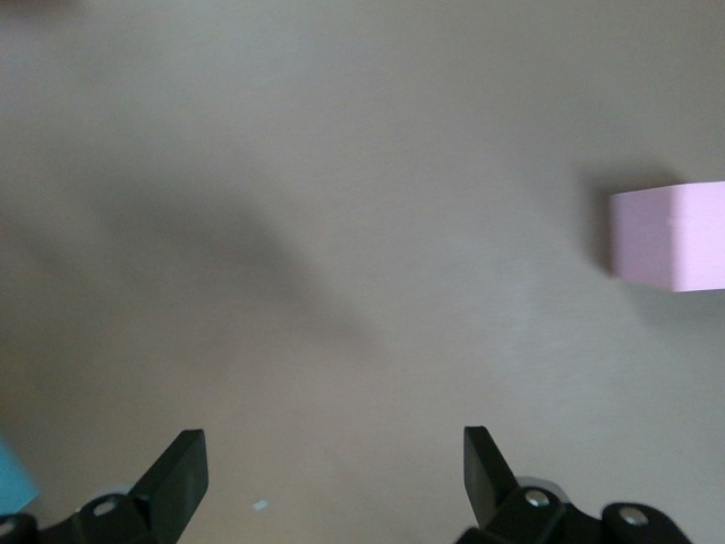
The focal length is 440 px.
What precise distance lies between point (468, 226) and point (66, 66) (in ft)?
0.94

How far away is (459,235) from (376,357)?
0.10 m

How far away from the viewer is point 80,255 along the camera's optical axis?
0.30m

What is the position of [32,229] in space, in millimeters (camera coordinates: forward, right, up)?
(294, -226, 30)

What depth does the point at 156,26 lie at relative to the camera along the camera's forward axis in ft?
0.94

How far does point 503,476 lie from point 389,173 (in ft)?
0.71

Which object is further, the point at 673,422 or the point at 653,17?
the point at 673,422

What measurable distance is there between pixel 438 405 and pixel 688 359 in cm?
18.0

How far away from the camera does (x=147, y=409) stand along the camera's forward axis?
0.30m

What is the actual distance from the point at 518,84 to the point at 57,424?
0.39 meters

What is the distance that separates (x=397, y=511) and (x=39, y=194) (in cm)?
33.1

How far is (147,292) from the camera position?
298mm

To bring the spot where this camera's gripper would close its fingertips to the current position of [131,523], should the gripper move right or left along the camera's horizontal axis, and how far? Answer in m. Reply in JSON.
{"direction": "left", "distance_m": 0.040}

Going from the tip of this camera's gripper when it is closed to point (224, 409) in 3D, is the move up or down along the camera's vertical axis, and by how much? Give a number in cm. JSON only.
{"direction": "down", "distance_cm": 3.5}

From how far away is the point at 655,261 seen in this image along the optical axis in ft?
0.85

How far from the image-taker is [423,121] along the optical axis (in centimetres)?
29.3

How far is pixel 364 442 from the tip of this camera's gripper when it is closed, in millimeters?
157

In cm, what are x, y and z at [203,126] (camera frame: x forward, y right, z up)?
(29.1, -10.8, 9.8)

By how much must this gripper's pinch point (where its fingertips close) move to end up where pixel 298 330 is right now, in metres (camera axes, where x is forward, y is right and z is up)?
(0.138, -0.035, 0.021)

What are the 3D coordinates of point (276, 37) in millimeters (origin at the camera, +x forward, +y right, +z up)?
(287, -58, 155)

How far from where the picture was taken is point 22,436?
30.4 cm

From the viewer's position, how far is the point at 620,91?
293 mm

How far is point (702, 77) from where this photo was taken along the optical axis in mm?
293

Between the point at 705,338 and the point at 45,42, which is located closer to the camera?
the point at 45,42
